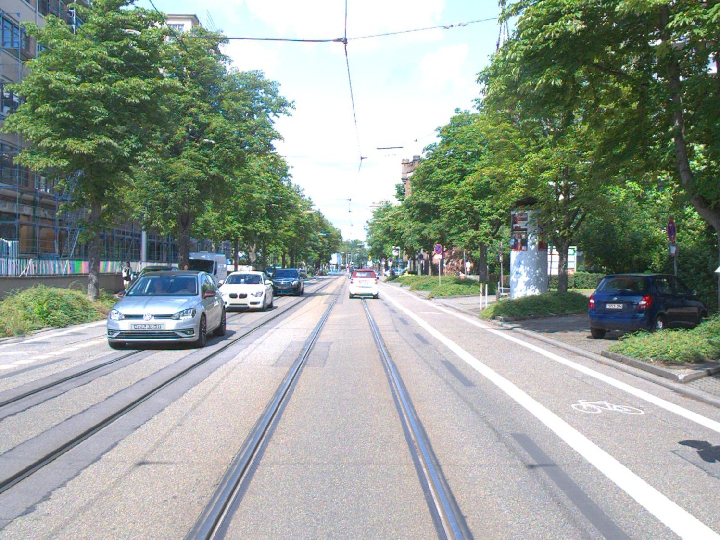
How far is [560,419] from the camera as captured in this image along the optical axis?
8087 mm

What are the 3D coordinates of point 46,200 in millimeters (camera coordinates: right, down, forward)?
(-22316, -4714, 55416)

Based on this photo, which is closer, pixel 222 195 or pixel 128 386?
pixel 128 386

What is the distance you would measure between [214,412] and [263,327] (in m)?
12.2

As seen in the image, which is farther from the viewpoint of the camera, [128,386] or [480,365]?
[480,365]

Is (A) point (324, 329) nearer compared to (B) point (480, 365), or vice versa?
(B) point (480, 365)

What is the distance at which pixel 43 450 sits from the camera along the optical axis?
21.4 feet

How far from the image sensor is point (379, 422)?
25.6ft

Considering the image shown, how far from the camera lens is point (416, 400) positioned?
913 centimetres

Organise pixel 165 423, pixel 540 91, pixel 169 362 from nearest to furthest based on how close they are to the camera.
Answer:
pixel 165 423, pixel 169 362, pixel 540 91

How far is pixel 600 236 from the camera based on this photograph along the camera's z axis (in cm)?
3517

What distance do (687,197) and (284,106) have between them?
26.3 meters

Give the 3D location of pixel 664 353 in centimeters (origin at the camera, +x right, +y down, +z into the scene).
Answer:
(514, 134, 1308)

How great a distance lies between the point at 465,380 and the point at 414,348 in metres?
4.41

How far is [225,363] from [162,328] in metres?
2.56

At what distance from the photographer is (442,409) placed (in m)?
8.57

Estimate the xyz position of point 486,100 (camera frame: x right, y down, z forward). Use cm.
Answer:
(331, -424, 2035)

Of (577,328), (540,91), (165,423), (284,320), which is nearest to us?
(165,423)

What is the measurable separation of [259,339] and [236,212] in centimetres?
3502

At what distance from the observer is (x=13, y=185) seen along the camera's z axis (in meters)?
53.1

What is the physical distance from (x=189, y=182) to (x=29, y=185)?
22.5 metres

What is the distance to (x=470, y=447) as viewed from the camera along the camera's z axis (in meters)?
6.81

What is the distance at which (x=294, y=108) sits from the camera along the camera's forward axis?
39.0 metres
